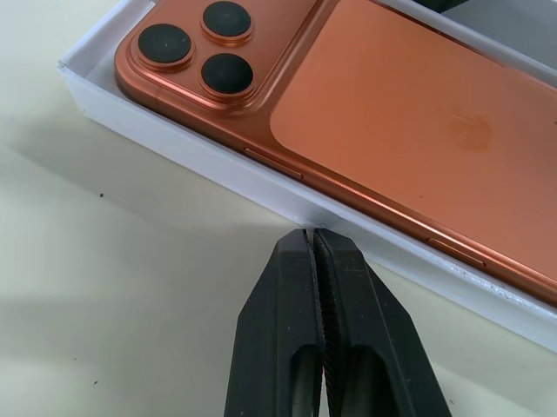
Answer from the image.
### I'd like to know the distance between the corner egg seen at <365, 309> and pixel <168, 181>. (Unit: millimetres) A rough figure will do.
I can't spot any corner egg.

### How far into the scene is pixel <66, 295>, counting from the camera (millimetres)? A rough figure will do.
It's roughly 90 mm from the lens.

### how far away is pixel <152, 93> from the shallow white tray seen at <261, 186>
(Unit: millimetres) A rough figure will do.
36 mm

